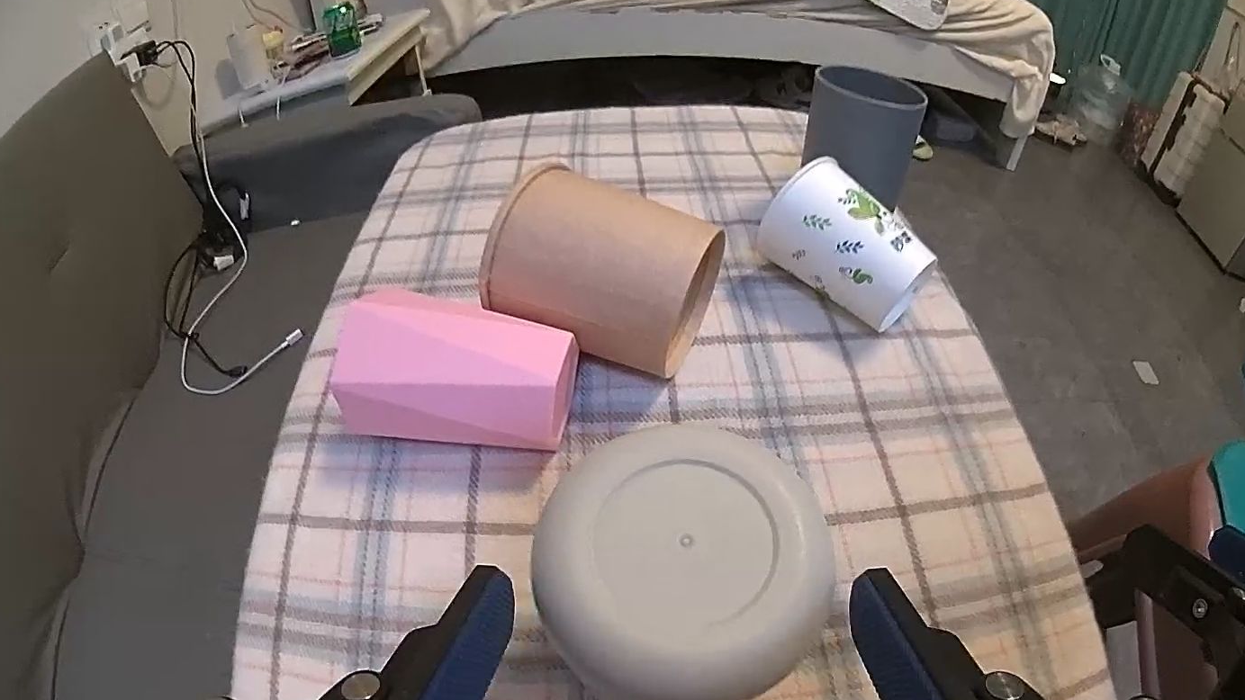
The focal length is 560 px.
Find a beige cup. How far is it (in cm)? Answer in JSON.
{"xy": [683, 578], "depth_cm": 10.8}
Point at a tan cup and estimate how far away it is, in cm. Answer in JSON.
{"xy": [602, 268], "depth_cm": 21.3}
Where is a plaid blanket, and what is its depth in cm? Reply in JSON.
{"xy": [790, 435], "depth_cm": 25.1}
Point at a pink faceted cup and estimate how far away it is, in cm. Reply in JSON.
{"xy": [454, 381], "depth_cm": 20.0}
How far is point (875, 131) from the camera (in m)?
0.272
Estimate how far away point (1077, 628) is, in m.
0.195
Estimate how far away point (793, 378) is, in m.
0.270
